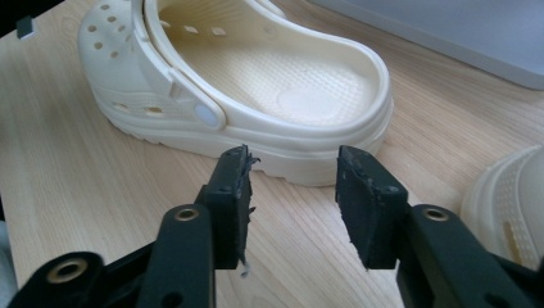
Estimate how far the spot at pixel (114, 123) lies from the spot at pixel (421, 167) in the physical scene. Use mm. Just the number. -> 235
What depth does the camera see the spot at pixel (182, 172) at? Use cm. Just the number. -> 21.0
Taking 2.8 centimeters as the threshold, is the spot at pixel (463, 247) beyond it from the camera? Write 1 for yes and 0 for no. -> 1
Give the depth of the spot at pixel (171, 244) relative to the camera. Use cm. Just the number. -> 6.1
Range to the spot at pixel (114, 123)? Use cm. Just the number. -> 23.2
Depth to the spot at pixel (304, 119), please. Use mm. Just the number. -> 172
